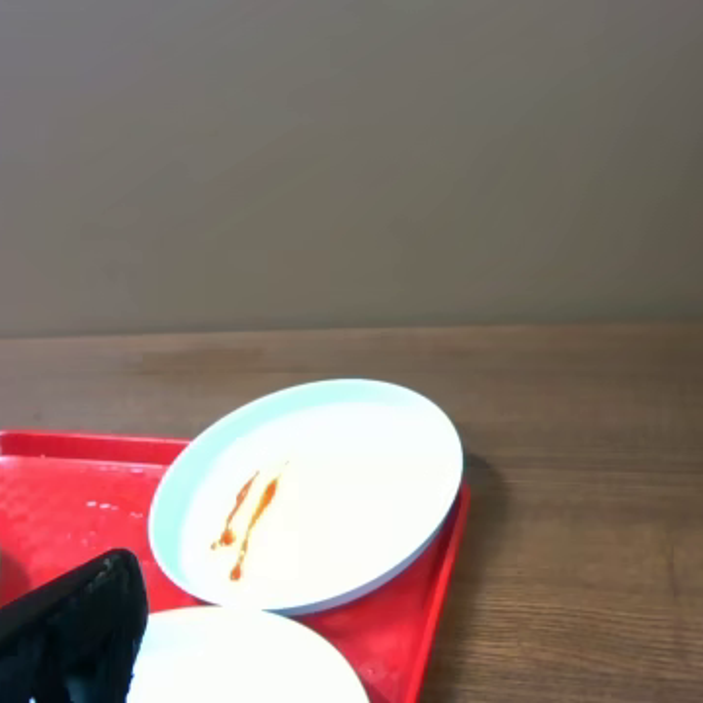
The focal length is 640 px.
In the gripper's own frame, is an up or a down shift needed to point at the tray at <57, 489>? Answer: down
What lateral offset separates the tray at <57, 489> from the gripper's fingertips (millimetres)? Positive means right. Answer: -270
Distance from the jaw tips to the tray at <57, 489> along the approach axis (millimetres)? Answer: 278
